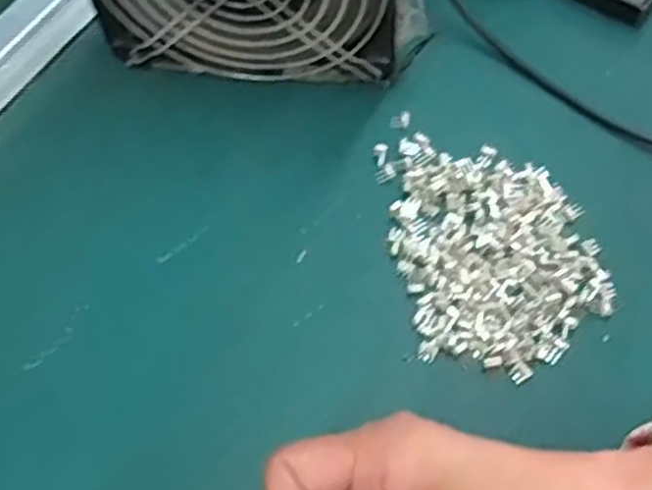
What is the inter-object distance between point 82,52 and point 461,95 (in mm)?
204

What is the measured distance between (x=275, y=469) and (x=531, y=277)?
0.15 metres

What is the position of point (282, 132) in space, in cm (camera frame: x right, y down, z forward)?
(-2.2, -6.0, 40.0)

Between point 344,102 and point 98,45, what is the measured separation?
13.6 cm

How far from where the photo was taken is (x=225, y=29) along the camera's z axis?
14.93 inches

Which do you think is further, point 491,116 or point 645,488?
point 491,116

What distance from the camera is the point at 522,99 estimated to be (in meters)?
0.40

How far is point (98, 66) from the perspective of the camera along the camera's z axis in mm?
419

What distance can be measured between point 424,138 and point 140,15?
151 millimetres

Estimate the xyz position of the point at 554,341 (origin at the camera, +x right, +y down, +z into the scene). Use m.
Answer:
(0.100, 0.042, 0.327)

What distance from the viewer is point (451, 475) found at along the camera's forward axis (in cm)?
23.3

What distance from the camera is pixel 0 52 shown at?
1.413ft

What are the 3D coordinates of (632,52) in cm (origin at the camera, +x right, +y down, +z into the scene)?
(17.5, -10.9, 40.6)

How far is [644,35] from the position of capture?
41.2 cm

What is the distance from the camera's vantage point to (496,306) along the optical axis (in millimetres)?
335

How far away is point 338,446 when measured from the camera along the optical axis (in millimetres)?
254

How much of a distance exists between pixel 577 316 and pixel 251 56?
8.24 inches

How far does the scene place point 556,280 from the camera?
1.109 feet

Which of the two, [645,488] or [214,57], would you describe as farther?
[214,57]

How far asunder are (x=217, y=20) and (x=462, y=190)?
14.6cm
